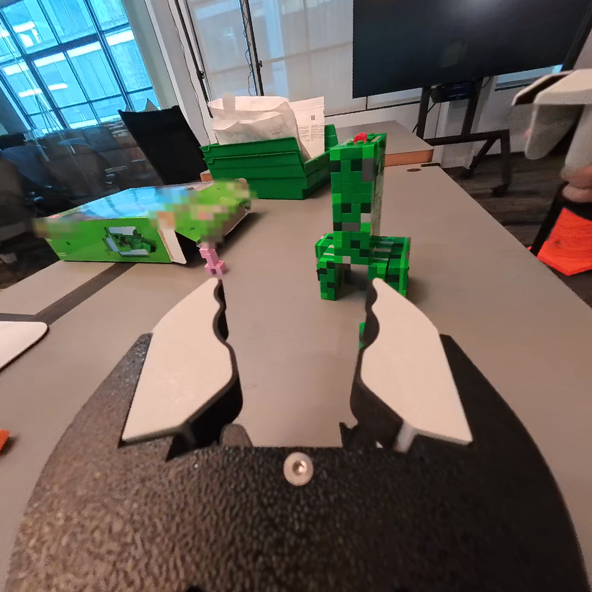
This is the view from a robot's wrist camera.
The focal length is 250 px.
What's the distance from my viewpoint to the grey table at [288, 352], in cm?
approximately 22.3 centimeters
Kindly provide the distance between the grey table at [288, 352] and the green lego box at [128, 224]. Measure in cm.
approximately 32.8 centimeters
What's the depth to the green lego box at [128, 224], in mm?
approximately 373 millimeters
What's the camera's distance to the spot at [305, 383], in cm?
approximately 19.6 centimeters
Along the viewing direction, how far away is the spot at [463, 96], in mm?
approximately 2086 millimeters
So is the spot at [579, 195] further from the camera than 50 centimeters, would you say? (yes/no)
no
